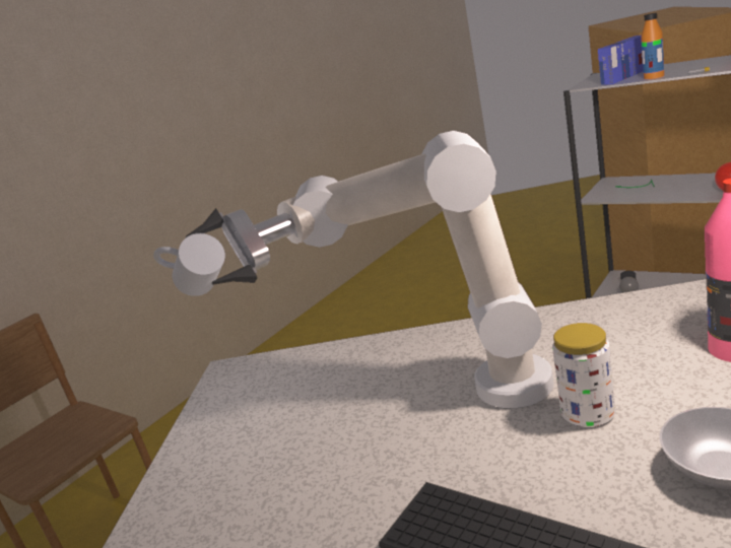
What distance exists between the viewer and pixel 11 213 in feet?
8.50

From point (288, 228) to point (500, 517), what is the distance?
0.59 metres

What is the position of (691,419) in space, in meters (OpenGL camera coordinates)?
(0.479, -0.214, -0.942)

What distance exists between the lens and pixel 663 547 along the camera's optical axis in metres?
0.80

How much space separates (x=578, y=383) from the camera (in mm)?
997

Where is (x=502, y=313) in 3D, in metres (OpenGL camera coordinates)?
(0.225, -0.064, -1.058)

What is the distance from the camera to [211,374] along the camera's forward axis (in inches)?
58.76

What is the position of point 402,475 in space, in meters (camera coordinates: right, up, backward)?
(0.059, -0.320, -1.026)

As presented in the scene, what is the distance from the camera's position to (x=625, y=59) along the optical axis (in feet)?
5.51

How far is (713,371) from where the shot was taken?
3.570ft

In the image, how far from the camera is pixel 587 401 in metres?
1.00

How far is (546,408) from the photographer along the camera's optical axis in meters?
1.10

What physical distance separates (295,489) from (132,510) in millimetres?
289

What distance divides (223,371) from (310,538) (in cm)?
62.1

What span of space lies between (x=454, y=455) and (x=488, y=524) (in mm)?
179

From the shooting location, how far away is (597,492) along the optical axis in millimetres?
901

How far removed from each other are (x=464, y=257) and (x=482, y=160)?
170 millimetres
